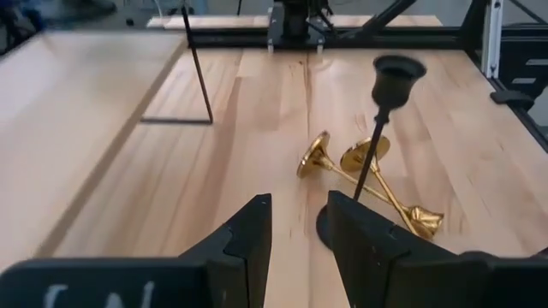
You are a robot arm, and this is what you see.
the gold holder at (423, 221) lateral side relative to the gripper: right
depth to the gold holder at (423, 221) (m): 0.293
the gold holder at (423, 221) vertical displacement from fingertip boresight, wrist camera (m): down by 0.109
